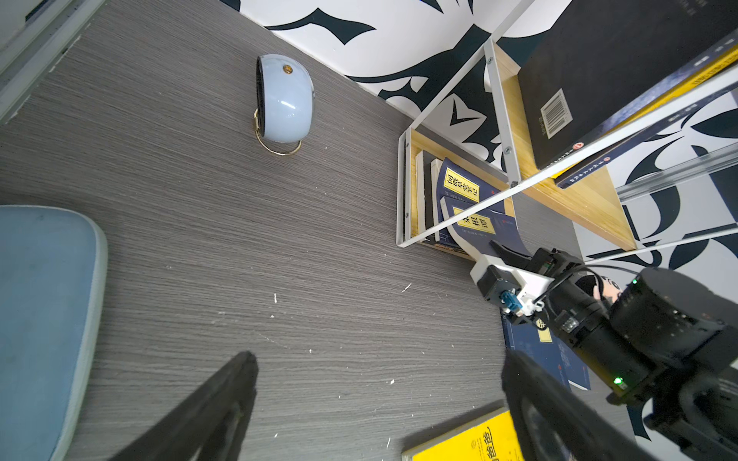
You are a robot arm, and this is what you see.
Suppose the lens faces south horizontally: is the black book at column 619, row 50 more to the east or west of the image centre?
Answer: West
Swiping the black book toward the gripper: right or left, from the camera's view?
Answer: Left
